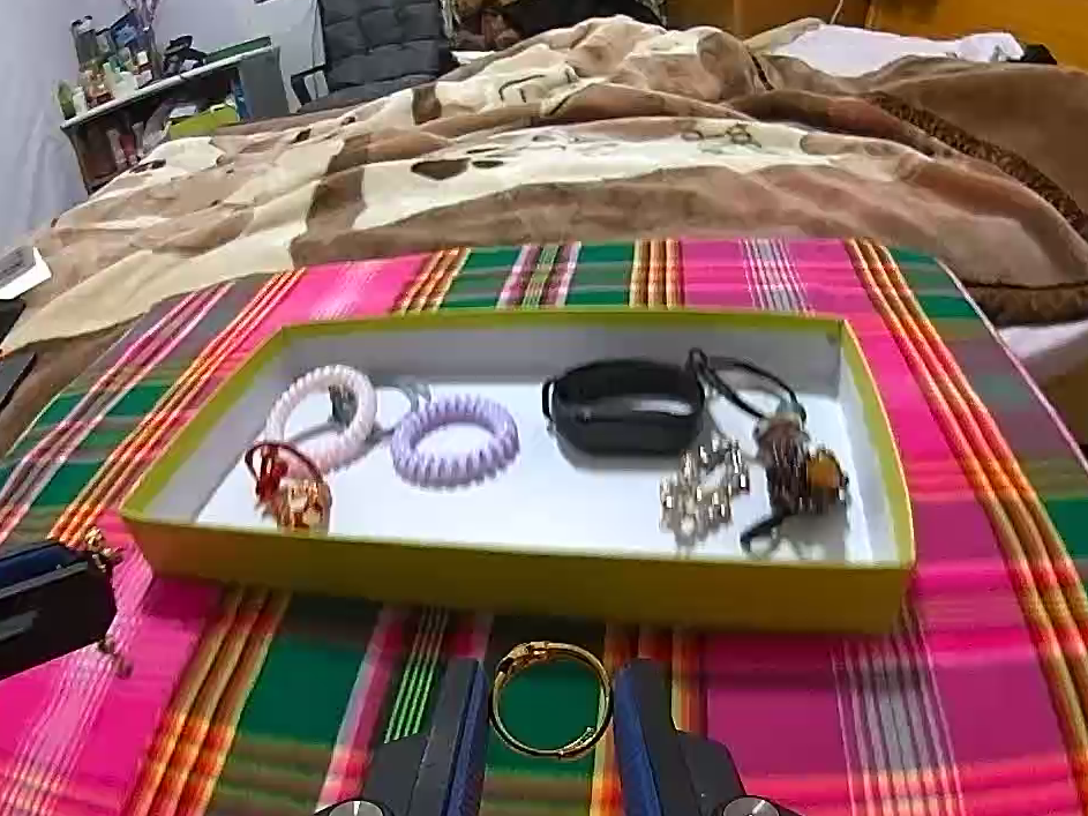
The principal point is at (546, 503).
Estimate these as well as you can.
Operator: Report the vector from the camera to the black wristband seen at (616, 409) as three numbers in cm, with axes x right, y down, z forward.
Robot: (2.9, -3.8, 28.8)
